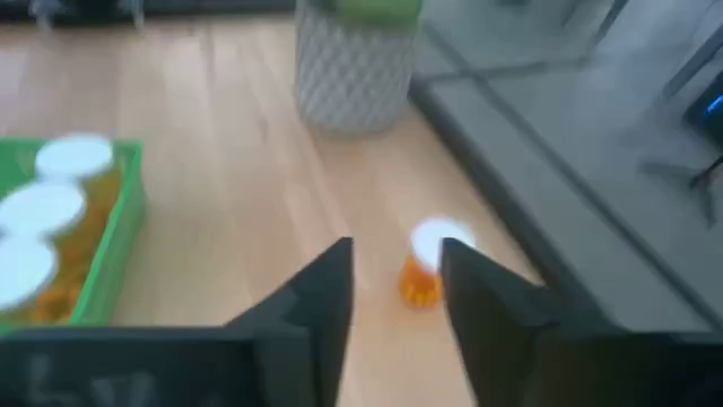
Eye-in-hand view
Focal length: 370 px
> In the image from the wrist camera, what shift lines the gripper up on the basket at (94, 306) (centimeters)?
17.4 to the left, 8.3 down
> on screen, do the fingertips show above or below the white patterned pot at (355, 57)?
Below
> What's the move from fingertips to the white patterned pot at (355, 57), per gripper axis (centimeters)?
1.6 to the left, 6.3 up, 27.2 forward
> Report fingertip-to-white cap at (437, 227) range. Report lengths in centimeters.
16.6
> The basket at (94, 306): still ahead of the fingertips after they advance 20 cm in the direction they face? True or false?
False
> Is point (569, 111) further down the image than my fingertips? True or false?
False
